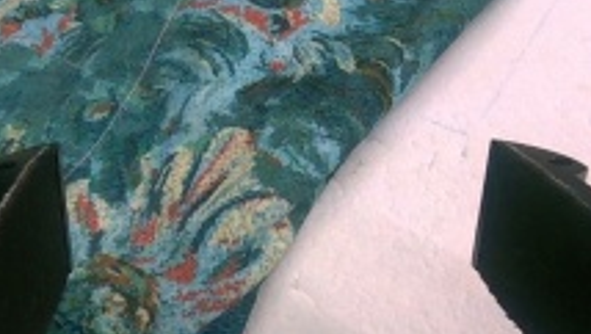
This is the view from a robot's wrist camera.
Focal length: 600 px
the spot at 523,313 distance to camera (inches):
3.7
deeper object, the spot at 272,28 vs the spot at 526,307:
spot at 272,28
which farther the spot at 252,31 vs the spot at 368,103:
spot at 252,31
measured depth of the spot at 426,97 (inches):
7.6
